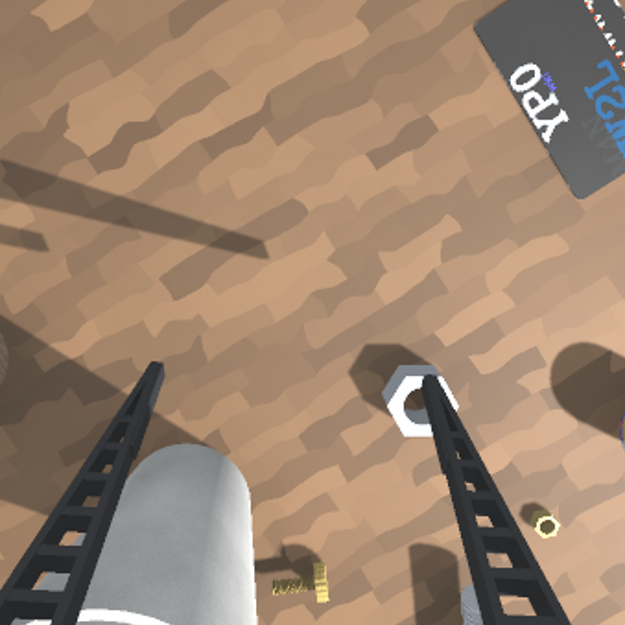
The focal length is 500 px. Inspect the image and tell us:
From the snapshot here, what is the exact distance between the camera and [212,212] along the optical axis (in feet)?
0.679

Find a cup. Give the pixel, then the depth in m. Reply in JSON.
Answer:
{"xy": [174, 590], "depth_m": 0.144}

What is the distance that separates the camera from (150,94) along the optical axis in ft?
0.635

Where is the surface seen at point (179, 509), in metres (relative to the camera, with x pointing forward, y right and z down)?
(0.180, -0.045, 0.065)

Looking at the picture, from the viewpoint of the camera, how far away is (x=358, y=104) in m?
0.198

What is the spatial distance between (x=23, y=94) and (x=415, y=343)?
0.196 metres

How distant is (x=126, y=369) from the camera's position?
223 mm

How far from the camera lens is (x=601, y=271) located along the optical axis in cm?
22.0

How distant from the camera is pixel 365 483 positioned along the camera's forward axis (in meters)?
0.240

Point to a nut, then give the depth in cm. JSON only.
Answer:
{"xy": [400, 388], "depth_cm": 21.5}

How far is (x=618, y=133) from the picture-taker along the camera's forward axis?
0.205 metres

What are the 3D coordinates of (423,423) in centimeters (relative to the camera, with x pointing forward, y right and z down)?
(22.1, 4.6, 4.5)

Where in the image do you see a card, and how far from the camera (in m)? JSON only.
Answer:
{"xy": [581, 76], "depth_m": 0.198}

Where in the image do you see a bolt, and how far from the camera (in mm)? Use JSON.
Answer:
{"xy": [305, 583], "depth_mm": 241}

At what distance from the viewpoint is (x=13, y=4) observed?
18.2 cm
